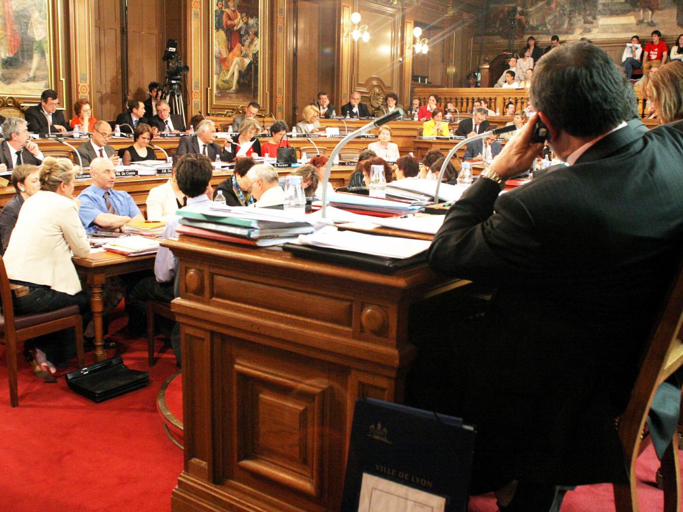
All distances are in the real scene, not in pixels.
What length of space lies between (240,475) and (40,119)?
7.60 m

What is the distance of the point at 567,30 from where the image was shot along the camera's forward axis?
1567 cm

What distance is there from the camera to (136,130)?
720 cm

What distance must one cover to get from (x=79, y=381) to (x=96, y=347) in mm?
335

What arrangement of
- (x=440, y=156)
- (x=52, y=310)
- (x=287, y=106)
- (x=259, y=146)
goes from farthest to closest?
(x=287, y=106), (x=259, y=146), (x=440, y=156), (x=52, y=310)

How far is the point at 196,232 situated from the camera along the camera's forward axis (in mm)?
1929

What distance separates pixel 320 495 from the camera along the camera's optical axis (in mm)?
1821

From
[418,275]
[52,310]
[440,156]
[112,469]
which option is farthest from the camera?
[440,156]

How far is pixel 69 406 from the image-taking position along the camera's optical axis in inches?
125

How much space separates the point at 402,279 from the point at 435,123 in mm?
9609

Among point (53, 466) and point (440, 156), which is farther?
point (440, 156)

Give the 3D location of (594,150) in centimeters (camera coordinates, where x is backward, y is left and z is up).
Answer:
(-145, -53, 22)

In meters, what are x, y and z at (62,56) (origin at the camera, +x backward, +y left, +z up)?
(-9.08, 3.74, 2.68)

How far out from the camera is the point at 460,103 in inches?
554

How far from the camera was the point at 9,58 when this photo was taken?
860cm

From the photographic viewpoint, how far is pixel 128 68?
412 inches

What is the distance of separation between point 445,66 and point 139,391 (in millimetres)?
14740

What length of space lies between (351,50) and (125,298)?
402 inches

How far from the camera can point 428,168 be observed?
221 inches

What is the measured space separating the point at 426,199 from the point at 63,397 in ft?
6.64

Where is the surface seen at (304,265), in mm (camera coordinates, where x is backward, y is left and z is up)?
(-1689, 91, -25)

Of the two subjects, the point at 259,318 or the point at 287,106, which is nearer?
the point at 259,318
